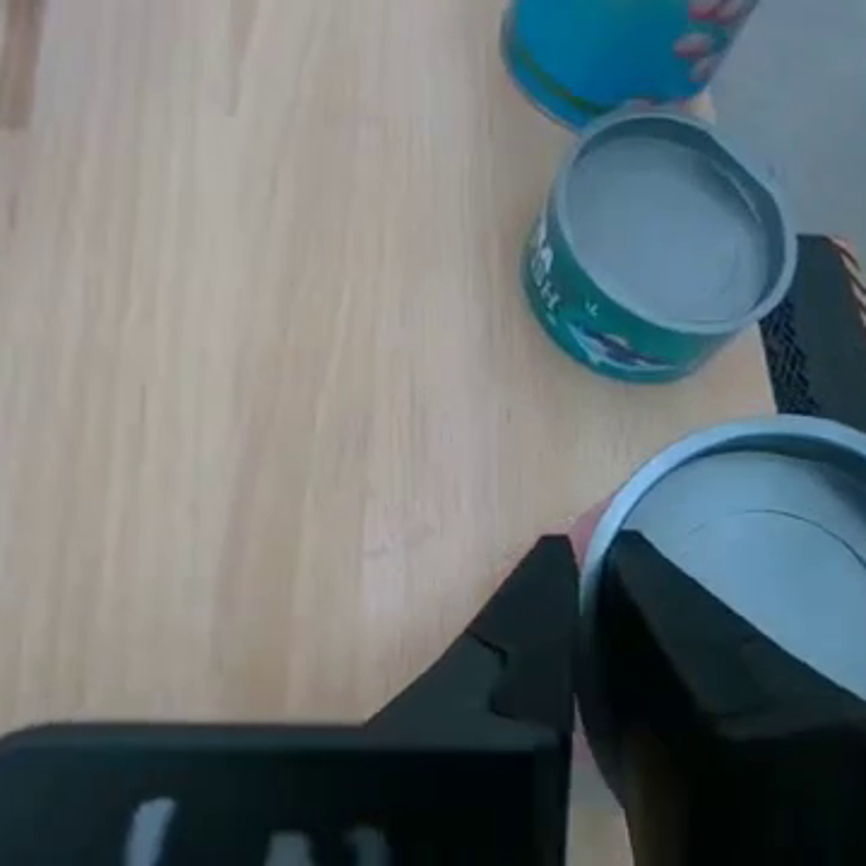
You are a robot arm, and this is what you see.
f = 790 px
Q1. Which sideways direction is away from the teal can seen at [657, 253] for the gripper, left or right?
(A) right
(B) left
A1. (B)

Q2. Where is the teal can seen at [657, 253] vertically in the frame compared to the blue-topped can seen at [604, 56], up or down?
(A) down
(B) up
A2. (A)

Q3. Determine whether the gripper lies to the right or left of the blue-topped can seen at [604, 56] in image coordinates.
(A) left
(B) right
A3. (A)

